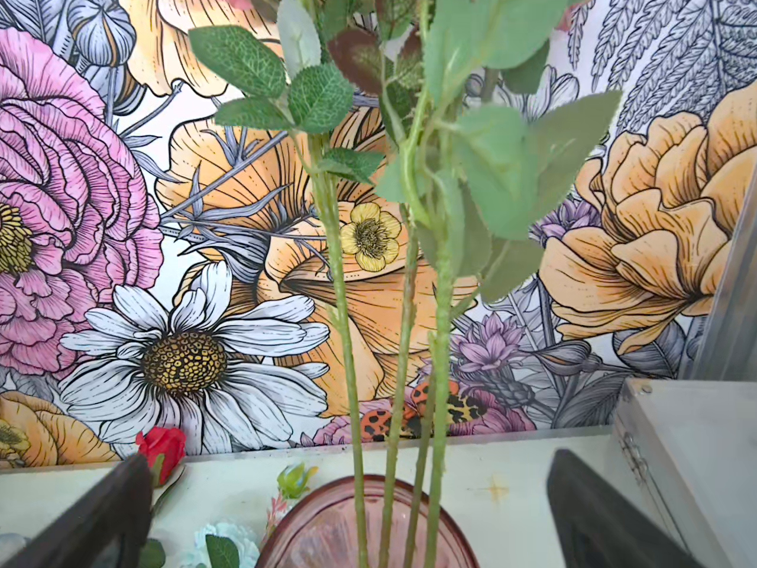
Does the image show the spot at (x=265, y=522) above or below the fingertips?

Below.

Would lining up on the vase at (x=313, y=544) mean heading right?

No.

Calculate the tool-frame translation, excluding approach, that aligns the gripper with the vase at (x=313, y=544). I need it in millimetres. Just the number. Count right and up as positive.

-17, -117

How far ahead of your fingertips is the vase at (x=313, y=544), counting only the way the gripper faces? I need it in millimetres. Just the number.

47

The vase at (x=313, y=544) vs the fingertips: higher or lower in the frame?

Lower.

